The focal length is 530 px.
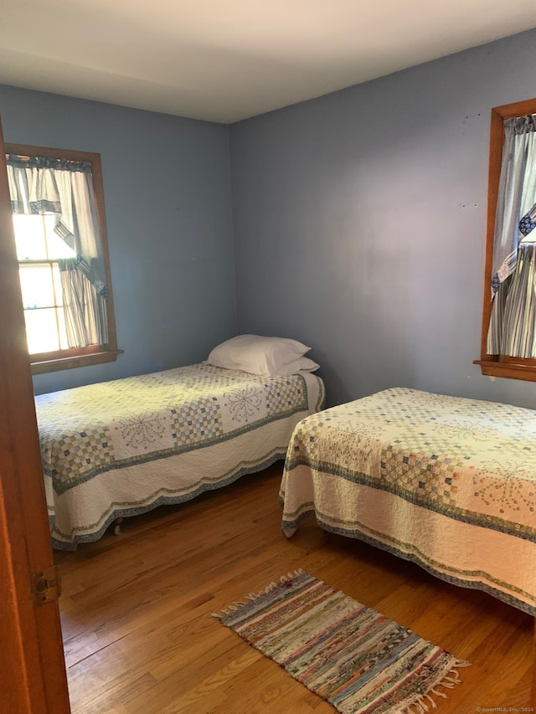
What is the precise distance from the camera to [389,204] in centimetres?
319

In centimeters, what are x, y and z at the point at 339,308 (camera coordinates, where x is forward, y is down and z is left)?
(356, -32, -48)

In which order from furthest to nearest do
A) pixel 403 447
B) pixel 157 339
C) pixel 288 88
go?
pixel 157 339, pixel 288 88, pixel 403 447

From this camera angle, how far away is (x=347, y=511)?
247cm

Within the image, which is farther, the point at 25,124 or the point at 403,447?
the point at 25,124

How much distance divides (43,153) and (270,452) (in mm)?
2278

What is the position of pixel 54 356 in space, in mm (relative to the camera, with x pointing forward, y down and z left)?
(3371, -5, 1348)

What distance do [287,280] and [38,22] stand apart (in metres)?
2.13

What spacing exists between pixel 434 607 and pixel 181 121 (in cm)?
342

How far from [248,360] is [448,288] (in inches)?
53.7

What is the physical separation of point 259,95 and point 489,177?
1.53 metres

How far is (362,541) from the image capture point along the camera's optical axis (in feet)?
8.61

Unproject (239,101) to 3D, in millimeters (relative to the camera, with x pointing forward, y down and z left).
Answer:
(3494, -1674, 189)

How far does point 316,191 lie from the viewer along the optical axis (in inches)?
141

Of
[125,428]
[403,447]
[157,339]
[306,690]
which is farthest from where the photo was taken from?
[157,339]

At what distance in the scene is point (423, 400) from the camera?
289 centimetres

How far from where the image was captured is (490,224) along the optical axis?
2773 millimetres

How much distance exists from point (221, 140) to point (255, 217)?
2.14ft

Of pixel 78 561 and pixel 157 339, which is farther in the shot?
pixel 157 339

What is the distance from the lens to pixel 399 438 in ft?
7.68

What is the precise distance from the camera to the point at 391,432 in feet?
7.89

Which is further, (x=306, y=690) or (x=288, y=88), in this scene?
(x=288, y=88)

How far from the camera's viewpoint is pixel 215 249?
13.5 ft
